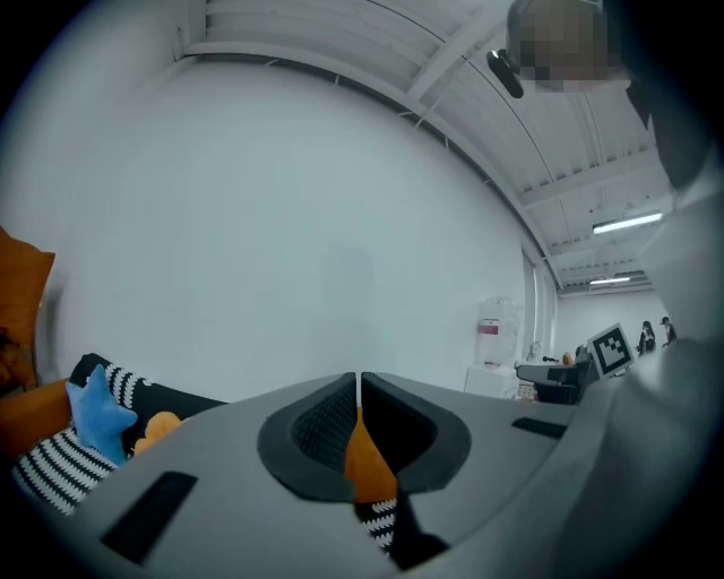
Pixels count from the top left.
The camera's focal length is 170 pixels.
Q1. distance camera the surface at (484, 356)
I need it in cm. No need to be exact.
A1. Roughly 93 cm

Q2. distance camera the surface at (412, 167)
I need it in cm. No need to be exact.
A2. Roughly 98 cm

Q3. distance camera the surface at (220, 389)
I need it in cm. No need to be exact.
A3. Roughly 46 cm

